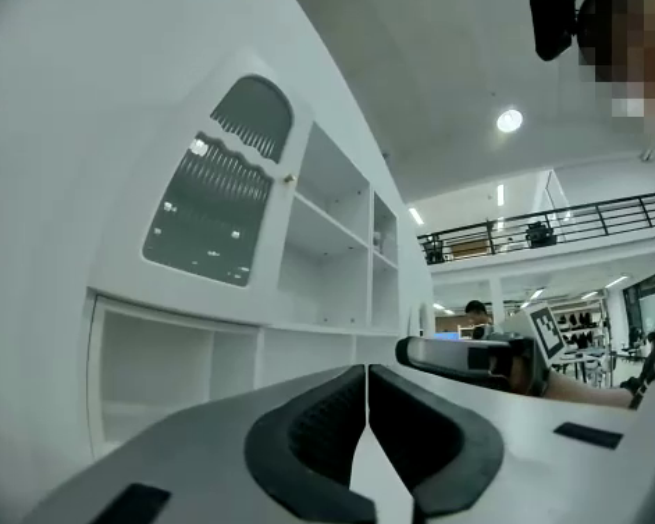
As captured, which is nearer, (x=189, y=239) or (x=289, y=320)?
(x=189, y=239)

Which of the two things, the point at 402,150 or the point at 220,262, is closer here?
the point at 220,262

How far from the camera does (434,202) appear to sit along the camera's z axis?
603.3cm

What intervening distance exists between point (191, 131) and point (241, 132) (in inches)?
4.48

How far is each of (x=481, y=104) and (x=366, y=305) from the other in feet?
19.611

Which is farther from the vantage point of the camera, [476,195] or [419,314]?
[476,195]

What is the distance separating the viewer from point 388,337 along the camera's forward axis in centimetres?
99.0

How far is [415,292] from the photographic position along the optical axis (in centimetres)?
202.8

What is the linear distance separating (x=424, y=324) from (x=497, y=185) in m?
5.750

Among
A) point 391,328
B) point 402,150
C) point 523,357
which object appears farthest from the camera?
point 402,150

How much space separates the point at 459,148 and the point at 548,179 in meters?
3.093

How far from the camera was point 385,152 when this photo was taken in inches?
214.99

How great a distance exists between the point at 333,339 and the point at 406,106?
5739mm

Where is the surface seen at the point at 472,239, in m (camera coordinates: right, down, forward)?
(3.825, -0.619, 4.759)

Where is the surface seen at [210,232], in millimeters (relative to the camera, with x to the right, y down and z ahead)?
(-210, -52, 362)

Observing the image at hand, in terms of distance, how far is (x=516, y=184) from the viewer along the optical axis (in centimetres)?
458.4

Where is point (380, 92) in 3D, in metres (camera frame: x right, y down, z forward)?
(1.135, -4.188, 4.216)

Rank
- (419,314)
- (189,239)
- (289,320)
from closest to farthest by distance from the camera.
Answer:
(189,239), (289,320), (419,314)

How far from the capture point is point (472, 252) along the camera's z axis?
15.621 ft

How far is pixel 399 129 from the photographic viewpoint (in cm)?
483.9

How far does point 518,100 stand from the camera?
117.28 inches

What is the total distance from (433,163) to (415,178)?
0.721 metres

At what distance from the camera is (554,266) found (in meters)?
2.943
